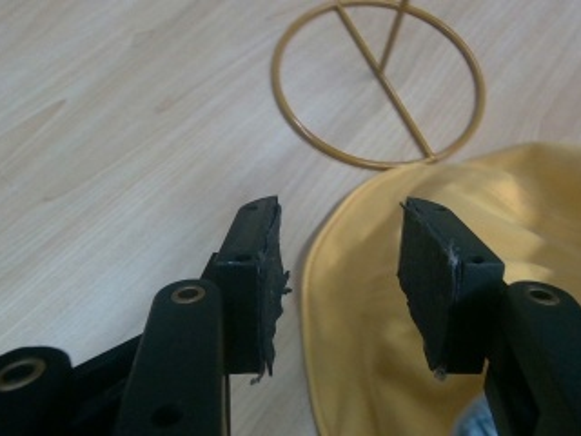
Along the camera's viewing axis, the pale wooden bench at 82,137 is 26.4 centimeters out.
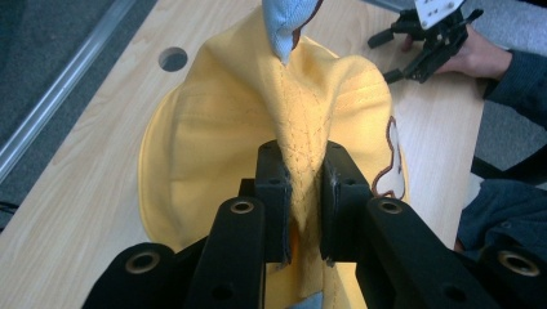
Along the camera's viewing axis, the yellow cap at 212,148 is 14.9 centimeters out.
